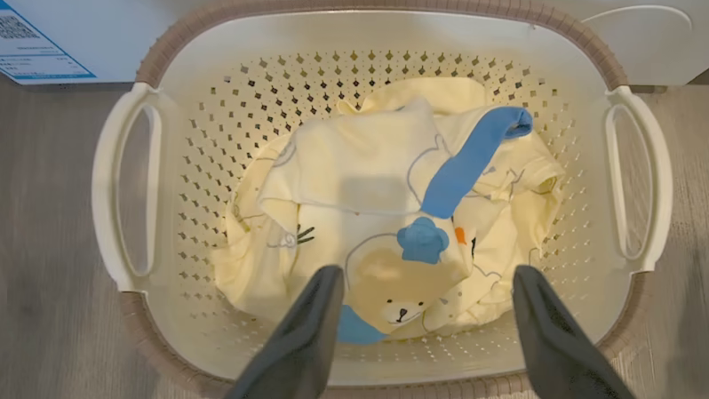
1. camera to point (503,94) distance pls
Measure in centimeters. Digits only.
31.0
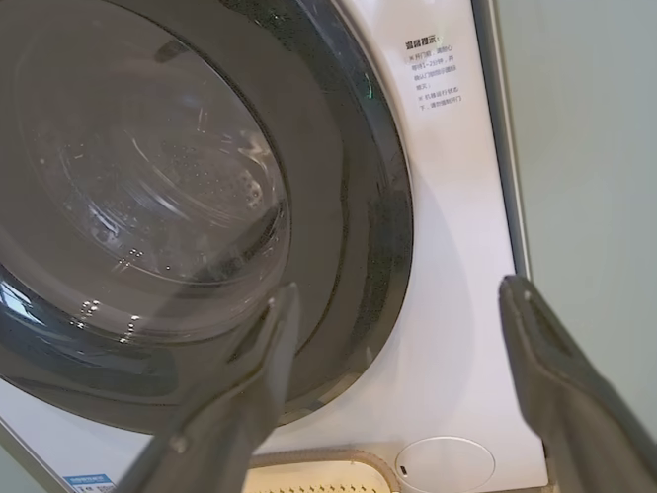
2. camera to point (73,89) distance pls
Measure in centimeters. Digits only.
38.0
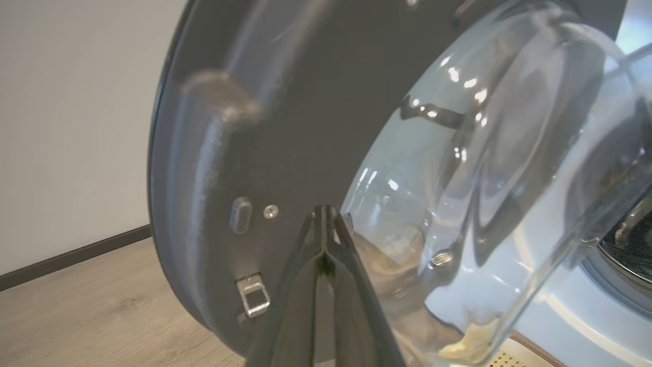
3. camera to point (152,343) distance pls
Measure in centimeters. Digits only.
52.8
